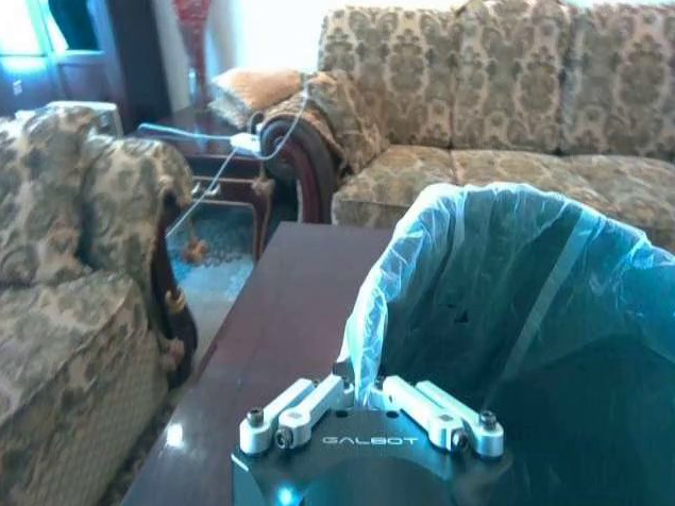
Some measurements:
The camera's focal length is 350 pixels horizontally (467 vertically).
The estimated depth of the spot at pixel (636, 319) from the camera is 21.0 cm.
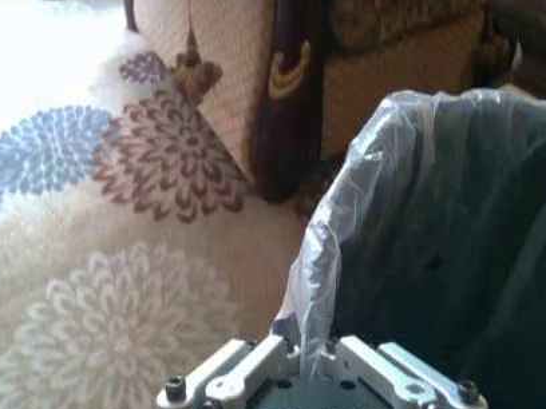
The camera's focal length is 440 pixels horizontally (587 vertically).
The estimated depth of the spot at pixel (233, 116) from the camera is 105.7 cm.
